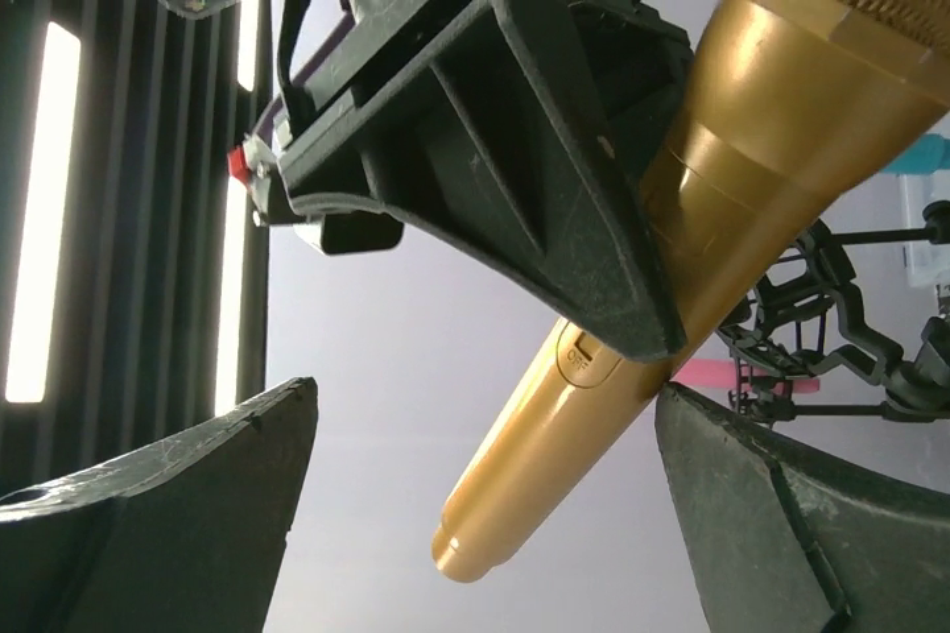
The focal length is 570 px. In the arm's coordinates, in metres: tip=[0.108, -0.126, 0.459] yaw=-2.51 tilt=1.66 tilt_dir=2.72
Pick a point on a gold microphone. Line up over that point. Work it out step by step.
Gold microphone: at (827, 78)
Going straight down, the gripper lands at: (565, 389)
Error right in the image ≈ -0.054 m (measured parallel to the ground, though from here the point appears right of the landing spot)
Error up in the image ≈ -0.047 m (measured parallel to the ground, though from here the point appears above the landing spot)
Image right, in the arm's axes = (cos(yaw), sin(yaw)) = (cos(-2.51), sin(-2.51)) = (-0.807, -0.590)
Image up, in the arm's axes = (-sin(yaw), cos(yaw)) = (0.590, -0.807)
Move = error right × image right + error up × image up = -0.054 × (-0.807, -0.590) + (-0.047) × (0.590, -0.807) = (0.016, 0.070) m
Target = tip + move = (0.108, -0.126) + (0.016, 0.070) = (0.124, -0.056) m
Length of the move = √(0.016² + 0.070²) = 0.072 m
Lined up already (within 0.02 m)? 0.072 ≥ 0.02, so no
